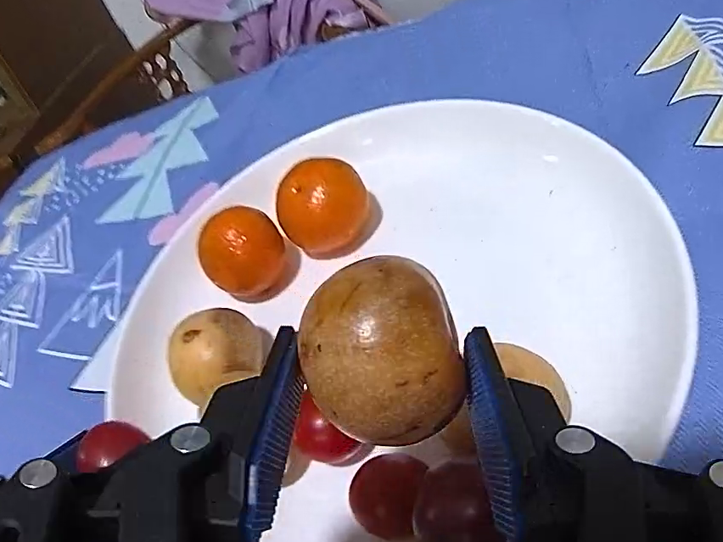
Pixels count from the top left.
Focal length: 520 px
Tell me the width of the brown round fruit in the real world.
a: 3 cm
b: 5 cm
a: 3 cm

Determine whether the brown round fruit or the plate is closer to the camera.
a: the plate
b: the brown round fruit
b: the brown round fruit

